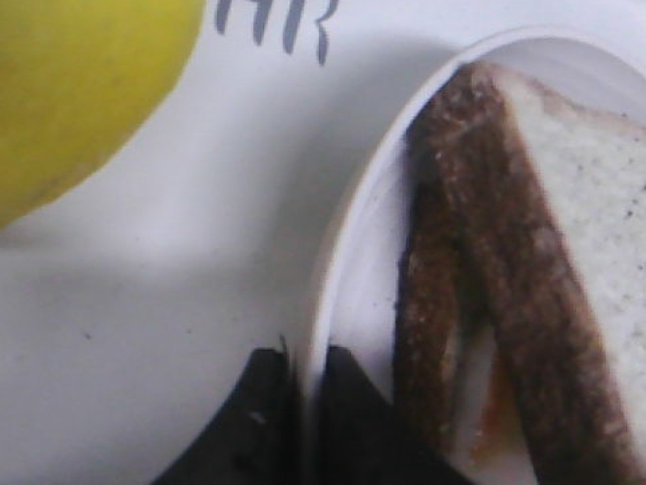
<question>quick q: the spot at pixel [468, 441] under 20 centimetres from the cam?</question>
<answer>yes</answer>
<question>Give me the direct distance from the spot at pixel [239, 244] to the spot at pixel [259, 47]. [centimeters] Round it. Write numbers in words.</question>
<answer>six centimetres</answer>
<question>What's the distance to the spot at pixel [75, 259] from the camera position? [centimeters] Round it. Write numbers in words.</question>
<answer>fourteen centimetres</answer>
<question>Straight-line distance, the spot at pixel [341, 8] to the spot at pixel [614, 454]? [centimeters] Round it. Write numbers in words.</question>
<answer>fourteen centimetres</answer>
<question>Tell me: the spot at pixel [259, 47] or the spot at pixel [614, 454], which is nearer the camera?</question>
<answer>the spot at pixel [614, 454]</answer>
